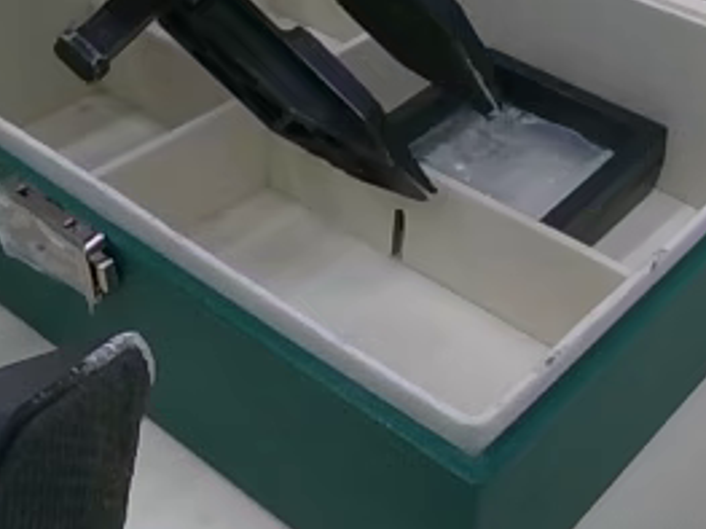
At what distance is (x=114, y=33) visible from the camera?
25.0cm

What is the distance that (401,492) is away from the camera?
192mm

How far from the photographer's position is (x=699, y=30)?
0.954ft

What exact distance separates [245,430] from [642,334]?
0.085 meters

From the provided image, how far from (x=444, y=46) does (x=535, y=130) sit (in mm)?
49

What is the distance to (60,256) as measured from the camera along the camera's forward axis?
232 mm

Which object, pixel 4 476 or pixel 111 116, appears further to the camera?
pixel 111 116

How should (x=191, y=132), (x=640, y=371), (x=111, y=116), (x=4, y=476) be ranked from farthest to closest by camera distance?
(x=111, y=116), (x=191, y=132), (x=640, y=371), (x=4, y=476)

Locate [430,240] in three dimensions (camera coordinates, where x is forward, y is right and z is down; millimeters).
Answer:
(284, 21, -6)

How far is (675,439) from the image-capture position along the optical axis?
0.251 meters

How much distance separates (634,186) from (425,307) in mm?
76

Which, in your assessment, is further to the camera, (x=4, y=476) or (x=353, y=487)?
(x=353, y=487)

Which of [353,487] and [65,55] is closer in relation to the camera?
[353,487]

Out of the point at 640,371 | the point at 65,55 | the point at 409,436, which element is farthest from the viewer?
the point at 65,55

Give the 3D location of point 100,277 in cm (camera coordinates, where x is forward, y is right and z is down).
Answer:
(22.7, -5.3, 0.3)

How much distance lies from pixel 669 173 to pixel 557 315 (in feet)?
0.254

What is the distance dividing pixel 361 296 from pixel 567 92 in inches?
3.78

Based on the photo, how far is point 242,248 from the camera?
0.987 feet

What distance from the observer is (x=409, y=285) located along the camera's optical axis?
0.287 meters

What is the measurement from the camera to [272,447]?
21.9 cm

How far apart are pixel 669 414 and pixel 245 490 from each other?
0.342 feet

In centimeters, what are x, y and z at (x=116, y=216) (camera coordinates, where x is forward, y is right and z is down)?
(22.3, -4.9, -1.0)

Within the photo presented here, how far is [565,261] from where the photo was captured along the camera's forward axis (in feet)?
0.839
